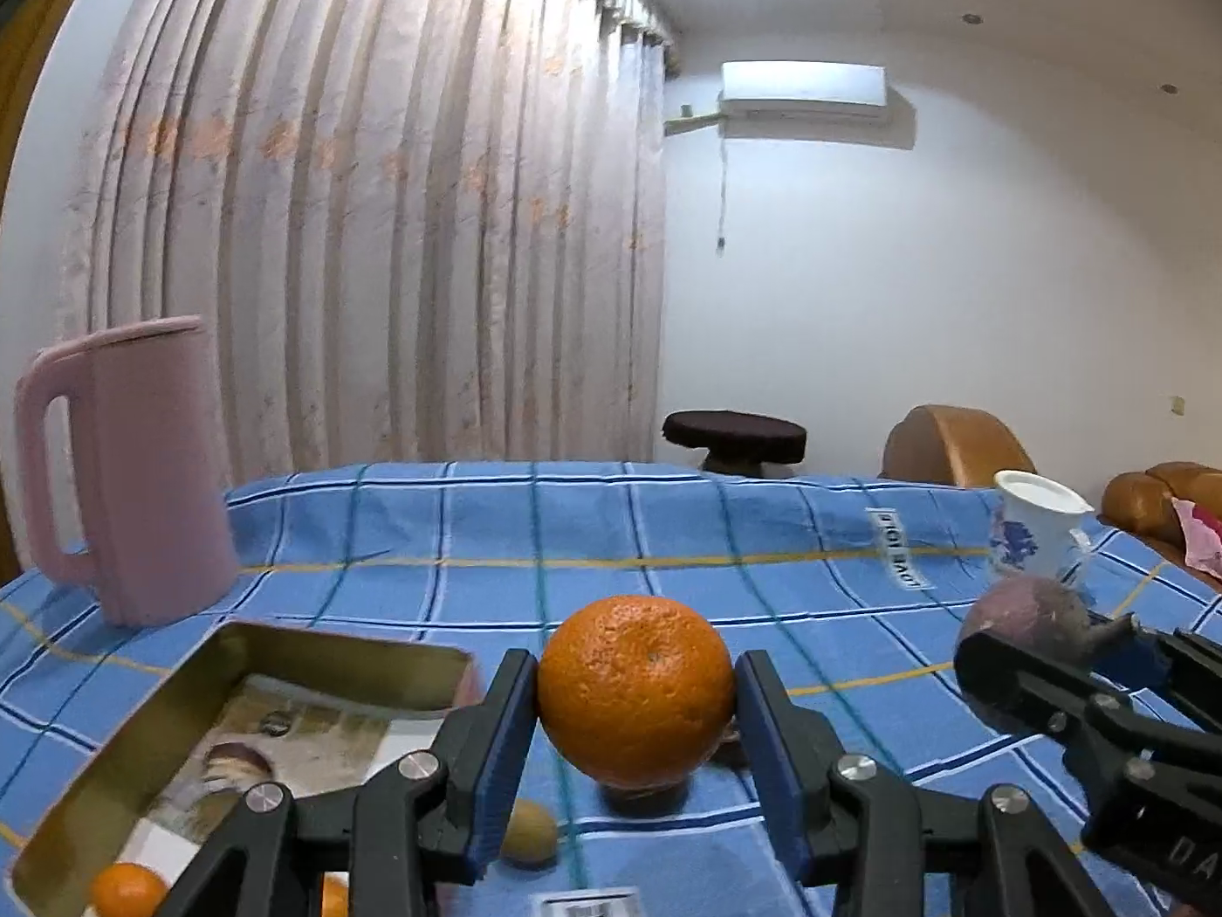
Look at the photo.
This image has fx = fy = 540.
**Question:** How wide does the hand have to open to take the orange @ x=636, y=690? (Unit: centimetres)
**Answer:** 4.5 centimetres.

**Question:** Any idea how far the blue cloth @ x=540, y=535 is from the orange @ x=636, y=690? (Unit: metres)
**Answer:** 0.323 metres.

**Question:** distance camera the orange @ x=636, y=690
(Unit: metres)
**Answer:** 0.106 metres.

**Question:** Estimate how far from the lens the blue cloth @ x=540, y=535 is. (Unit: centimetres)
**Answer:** 42.0 centimetres.

